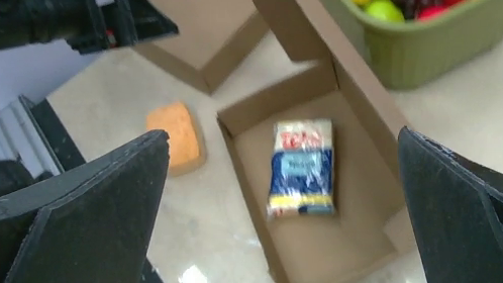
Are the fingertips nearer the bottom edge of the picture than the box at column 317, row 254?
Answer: no
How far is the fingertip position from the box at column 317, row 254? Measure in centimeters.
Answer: approximately 37.9cm
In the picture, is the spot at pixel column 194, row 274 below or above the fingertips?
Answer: below
